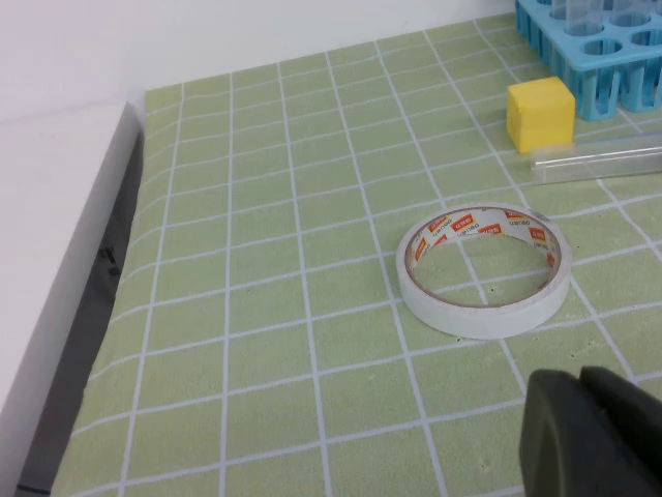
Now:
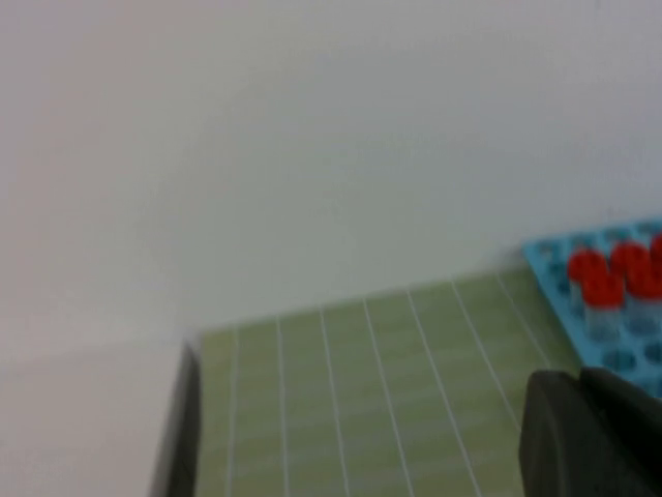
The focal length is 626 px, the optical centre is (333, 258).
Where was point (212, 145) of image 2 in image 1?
out of view
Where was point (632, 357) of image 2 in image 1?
[617, 44]
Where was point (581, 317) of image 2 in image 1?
[562, 17]
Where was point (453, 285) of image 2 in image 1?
[425, 34]
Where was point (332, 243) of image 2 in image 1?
out of view
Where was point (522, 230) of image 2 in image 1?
out of view
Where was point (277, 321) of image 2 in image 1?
[229, 74]
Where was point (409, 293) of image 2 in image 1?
[376, 44]
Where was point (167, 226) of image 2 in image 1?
out of view
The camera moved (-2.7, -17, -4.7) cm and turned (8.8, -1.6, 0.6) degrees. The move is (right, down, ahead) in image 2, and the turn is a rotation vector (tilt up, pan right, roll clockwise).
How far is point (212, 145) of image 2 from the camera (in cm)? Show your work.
Match in image 1: out of view, so can't triangulate
Depth ≈ 61.4 cm
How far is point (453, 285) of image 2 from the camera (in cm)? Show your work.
Match in image 1: (425, 34)
Lens distortion: small
With the camera's turn undone = (425, 34) rotated by (-8.8, 1.6, -0.6) degrees = (437, 136)
Parallax in y = 136 - 285 = -149 px
Pixels from centre = 136 - 258 = -122 px
Depth = (focal length × move down - pixels from centre × move ahead) / parallax = (626 × (-17) - (-122) × (-4.7)) / (-149) = (-10642 - 573.4) / (-149) = -11215.4 / (-149) = 75.3 cm
